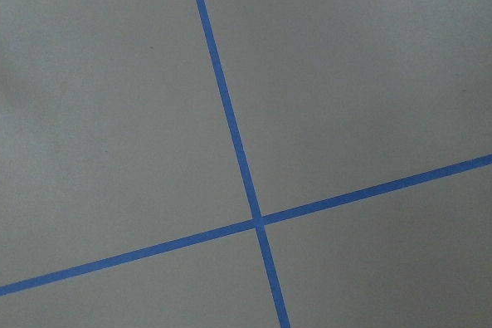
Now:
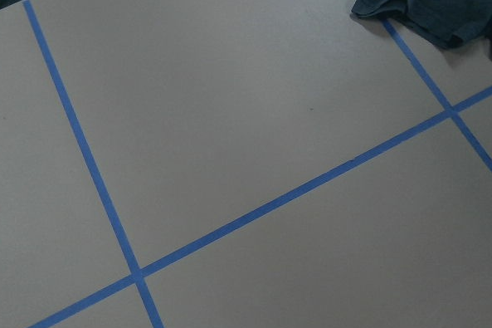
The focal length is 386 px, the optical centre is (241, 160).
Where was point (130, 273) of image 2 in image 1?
[252, 218]
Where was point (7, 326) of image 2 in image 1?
[133, 241]
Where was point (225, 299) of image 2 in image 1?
[340, 263]
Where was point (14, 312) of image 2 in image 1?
[141, 230]
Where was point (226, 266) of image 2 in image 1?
[346, 232]
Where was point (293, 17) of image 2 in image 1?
out of view
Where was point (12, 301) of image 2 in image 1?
[141, 220]
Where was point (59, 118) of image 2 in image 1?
[202, 55]
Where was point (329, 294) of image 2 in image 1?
[449, 283]
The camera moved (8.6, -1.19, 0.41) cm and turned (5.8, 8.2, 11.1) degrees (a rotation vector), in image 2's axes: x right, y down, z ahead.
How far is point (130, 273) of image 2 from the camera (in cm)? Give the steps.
Match in image 1: (252, 218)
Lens distortion: small
Without the rotation = (252, 218) rotated by (-5.8, -8.2, -11.1) degrees = (212, 261)
Disparity in x = 212 − 130 = 82 px
Pixels from centre = 212 − 241 = -29 px
Depth = (focal length × move right − pixels from centre × move ahead) / disparity = (386 × 8.6 − (-29) × 0.41) / 82 = (3319.6 − (-11.89)) / 82 = 3331.49 / 82 = 40.6 cm
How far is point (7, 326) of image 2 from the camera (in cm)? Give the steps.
Match in image 1: (133, 241)
Lens distortion: small
Without the rotation = (133, 241) rotated by (-5.8, -8.2, -11.1) degrees = (90, 315)
Disparity in x = 90 − 7 = 83 px
Pixels from centre = 90 − 241 = -151 px
Depth = (focal length × move right − pixels from centre × move ahead) / disparity = (386 × 8.6 − (-151) × 0.41) / 83 = (3319.6 − (-61.91)) / 83 = 3381.51 / 83 = 40.7 cm
